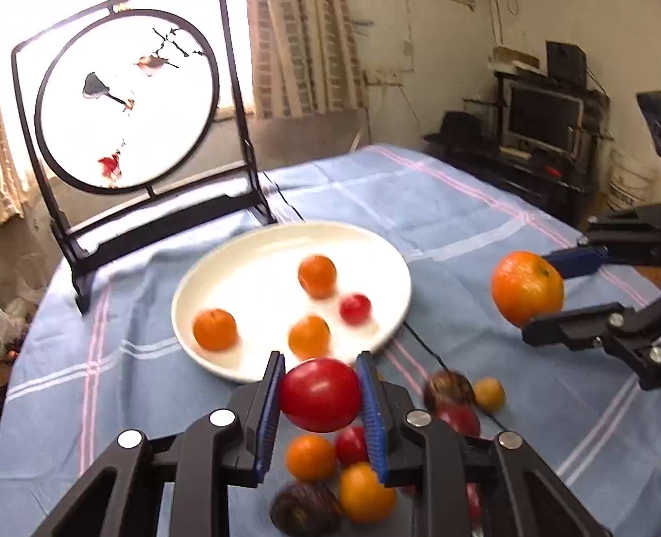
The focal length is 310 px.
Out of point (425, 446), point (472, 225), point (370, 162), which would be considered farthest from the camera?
point (370, 162)

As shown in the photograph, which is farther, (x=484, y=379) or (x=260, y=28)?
(x=260, y=28)

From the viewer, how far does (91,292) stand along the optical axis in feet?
1.278

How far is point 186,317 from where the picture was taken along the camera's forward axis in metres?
0.294

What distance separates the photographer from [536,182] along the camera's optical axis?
893 mm

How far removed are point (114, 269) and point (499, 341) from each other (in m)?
0.564

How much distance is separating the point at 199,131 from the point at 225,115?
70.7 centimetres

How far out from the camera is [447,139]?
1219 millimetres

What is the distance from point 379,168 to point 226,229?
37.9 centimetres

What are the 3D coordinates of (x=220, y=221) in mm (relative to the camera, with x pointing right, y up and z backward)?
(-203, 89, -538)

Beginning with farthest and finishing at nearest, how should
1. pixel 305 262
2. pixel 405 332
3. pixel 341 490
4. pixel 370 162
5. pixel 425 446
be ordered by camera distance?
1. pixel 370 162
2. pixel 305 262
3. pixel 405 332
4. pixel 341 490
5. pixel 425 446

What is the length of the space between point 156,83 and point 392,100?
3.726 feet

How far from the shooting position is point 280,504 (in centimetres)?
14.1

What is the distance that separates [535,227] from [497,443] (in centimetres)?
46.3

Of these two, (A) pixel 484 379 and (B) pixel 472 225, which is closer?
(A) pixel 484 379

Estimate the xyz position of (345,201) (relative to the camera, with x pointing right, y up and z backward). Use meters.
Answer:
(0.027, 0.122, -0.550)

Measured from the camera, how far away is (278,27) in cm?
75.0

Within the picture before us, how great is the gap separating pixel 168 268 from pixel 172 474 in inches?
16.29

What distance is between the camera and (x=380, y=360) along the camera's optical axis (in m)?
0.262

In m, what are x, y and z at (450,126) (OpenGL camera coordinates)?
(0.531, 0.632, -1.179)

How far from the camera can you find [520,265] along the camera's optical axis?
13.0 cm

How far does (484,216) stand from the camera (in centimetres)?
46.2

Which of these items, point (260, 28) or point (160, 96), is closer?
point (160, 96)
